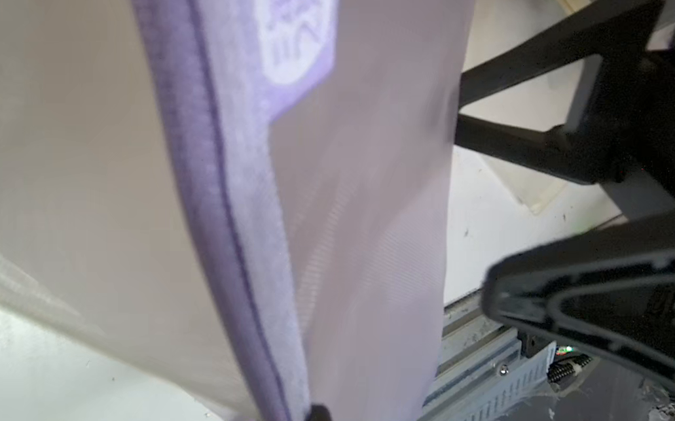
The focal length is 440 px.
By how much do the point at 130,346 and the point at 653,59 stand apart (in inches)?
9.29

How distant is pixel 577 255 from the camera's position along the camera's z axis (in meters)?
0.11

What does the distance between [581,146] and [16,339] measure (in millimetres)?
230

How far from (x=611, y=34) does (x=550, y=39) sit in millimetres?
19

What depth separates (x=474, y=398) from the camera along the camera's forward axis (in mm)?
383

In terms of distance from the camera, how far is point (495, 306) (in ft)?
0.36

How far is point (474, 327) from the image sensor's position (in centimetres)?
36.5

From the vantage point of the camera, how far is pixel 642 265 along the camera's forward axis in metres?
0.11

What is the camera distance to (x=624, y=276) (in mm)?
108

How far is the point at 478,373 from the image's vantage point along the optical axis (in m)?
0.38

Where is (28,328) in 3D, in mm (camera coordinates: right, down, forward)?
(-123, 44, 165)

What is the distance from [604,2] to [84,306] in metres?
0.23

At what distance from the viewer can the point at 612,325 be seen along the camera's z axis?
115mm

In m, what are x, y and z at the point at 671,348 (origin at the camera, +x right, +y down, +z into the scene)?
(0.079, 0.030, 0.117)

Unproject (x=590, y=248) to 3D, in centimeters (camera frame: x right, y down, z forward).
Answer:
(5.7, 0.8, 10.7)

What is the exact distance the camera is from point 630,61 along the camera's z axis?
162mm
